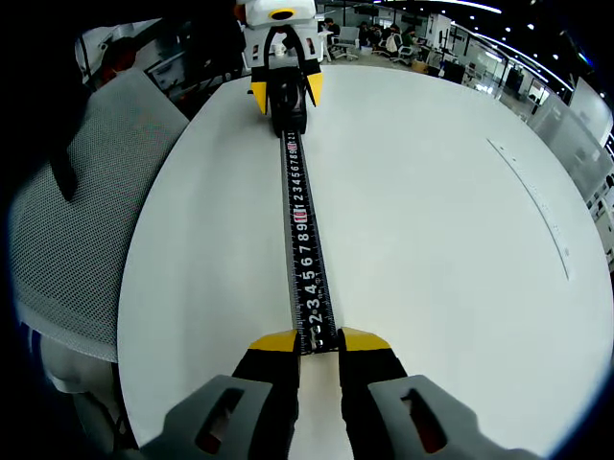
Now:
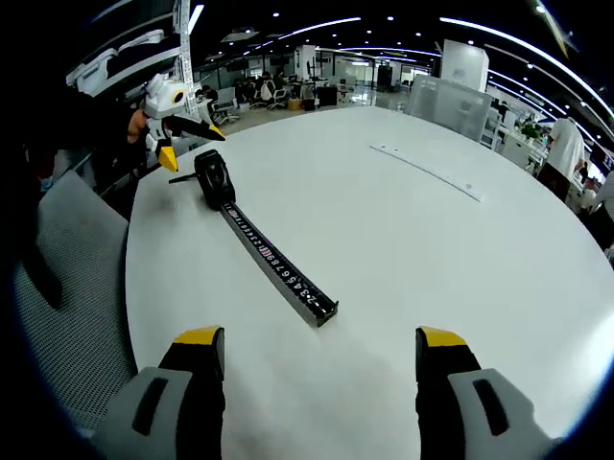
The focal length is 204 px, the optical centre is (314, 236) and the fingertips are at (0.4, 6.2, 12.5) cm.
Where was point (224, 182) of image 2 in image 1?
[295, 107]
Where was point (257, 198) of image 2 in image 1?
[332, 139]
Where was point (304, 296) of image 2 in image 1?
[307, 296]
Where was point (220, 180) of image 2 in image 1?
[290, 103]
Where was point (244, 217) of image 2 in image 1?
[302, 156]
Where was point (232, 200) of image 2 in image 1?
[300, 131]
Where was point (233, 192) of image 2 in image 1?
[305, 121]
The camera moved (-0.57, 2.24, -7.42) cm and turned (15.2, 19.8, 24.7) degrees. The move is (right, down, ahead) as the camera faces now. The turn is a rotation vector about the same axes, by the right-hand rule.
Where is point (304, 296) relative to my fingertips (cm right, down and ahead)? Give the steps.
In image 1: (307, 296)
Lens distortion: small
Corrected for the turn = (307, 296) rotated by (-15.2, -19.8, -24.7) degrees = (274, 379)
Shift in y = 379 - 296 = 83 px
Pixels from centre = 379 - 236 = 143 px
Depth = (focal length × move down - pixels from centre × move ahead) / shift = (204 × 2.24 - 143 × (-7.42)) / 83 = (456.96 - (-1061.06)) / 83 = 1518.02 / 83 = 18.3 cm
Right of the camera ≈ -1.0 cm
Down from the camera ≈ 5.6 cm
From the fingertips = (right, down, depth) - fingertips = (-1.0, 5.6, 18.3) - (0.4, 6.2, 12.5) = (-1.4, -0.6, 5.8) cm
Would the fingertips close on that exact spot? no
